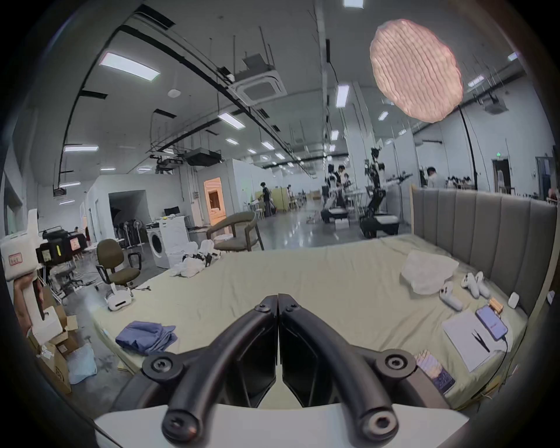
> Where along the depth axis is the surface at (374,243), counting from the camera in meters?
1.06m
> Depth reading at the surface at (288,173) in meters?
8.21m
> Distance from camera to the surface at (292,162): does it exceed 10m? Write 1 for yes and 0 for no.
0
> Please tell me the depth of the surface at (156,111) as seen from the camera. (Unit: meters)
4.32m
> Give me the range from the camera to the surface at (390,293). (Unit: meters)
0.52m
> Compare the depth of the surface at (145,263) and the surface at (151,201). Which is farther?
The surface at (151,201)
